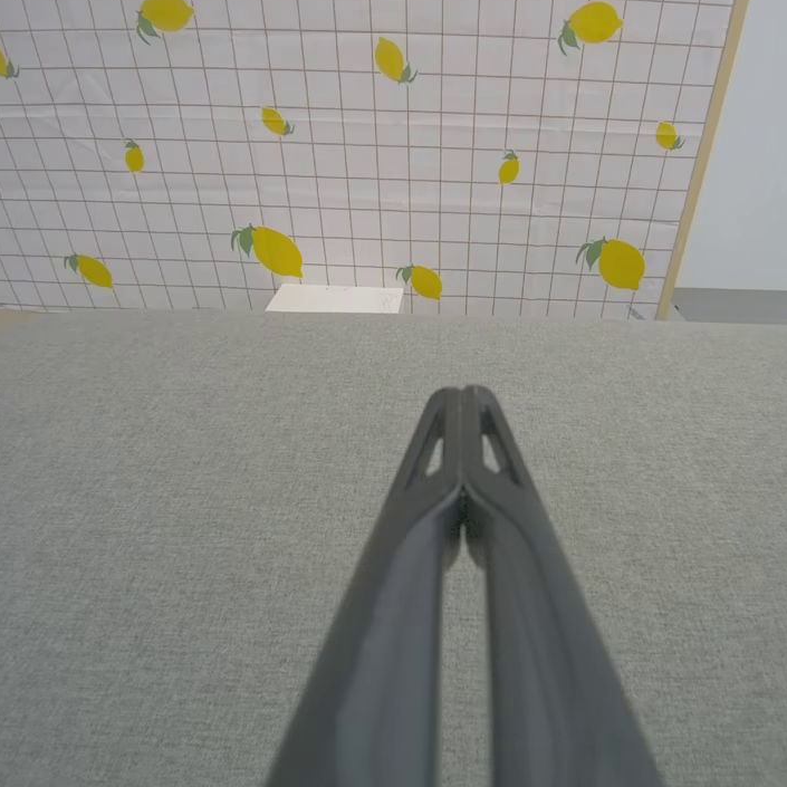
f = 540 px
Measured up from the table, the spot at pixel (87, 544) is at 0.0 cm.
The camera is 21.3 cm above the table.
